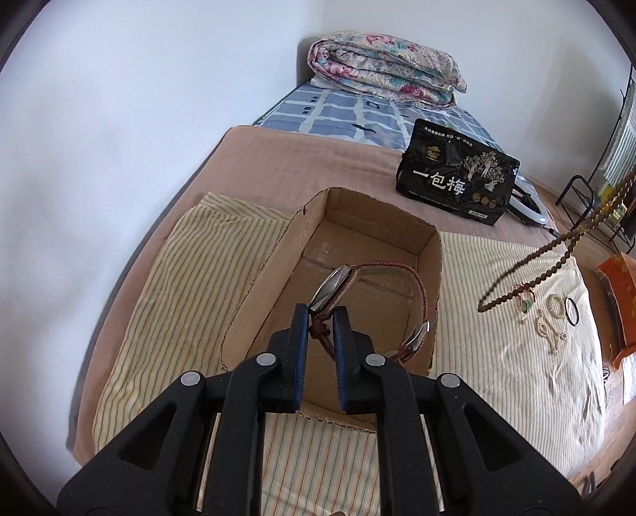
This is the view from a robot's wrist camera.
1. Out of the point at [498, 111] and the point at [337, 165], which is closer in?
the point at [337, 165]
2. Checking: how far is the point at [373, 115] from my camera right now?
75.2 centimeters
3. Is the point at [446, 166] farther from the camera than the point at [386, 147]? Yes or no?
no
